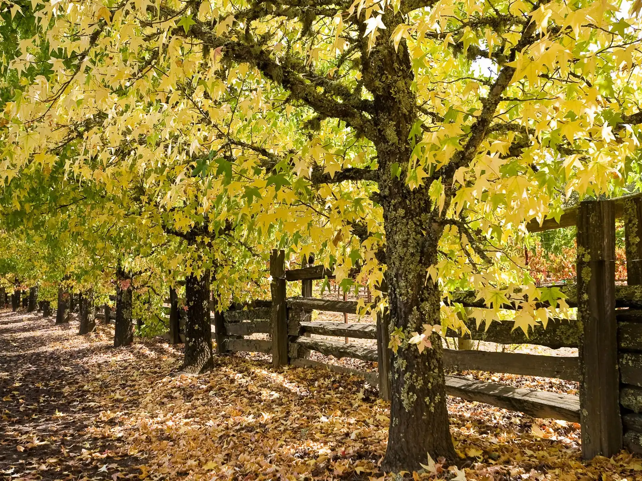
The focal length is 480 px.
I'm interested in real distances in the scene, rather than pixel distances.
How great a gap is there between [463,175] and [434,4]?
5.76ft

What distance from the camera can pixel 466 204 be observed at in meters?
3.23

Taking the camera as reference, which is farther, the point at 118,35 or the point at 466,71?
the point at 466,71

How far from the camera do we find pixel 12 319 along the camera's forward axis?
103 ft

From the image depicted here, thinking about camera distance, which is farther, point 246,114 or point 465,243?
point 246,114

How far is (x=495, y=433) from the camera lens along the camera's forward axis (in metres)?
4.78

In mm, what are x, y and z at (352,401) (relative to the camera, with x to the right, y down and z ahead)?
(415, 2128, 6313)

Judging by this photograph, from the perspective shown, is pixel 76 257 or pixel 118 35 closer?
pixel 118 35

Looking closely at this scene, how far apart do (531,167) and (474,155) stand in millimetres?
551

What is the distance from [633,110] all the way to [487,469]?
3.69 m

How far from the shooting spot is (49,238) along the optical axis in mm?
7565

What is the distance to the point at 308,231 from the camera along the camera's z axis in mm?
3812

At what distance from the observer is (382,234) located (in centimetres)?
414

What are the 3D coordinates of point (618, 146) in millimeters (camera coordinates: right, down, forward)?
(1829, -578, 2952)

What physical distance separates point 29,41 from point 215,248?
5.11 m

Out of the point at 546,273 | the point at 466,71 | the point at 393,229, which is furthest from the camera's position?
the point at 546,273

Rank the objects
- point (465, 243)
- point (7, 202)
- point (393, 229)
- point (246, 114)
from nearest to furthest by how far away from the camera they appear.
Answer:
point (465, 243), point (393, 229), point (246, 114), point (7, 202)

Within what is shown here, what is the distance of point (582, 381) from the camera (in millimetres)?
4027

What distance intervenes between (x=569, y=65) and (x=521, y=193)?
1.78 metres

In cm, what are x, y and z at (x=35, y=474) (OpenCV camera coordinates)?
(-294, 241, 488)

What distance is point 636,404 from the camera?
3772mm

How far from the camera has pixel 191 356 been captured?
9.05 metres

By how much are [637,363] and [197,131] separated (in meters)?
4.42
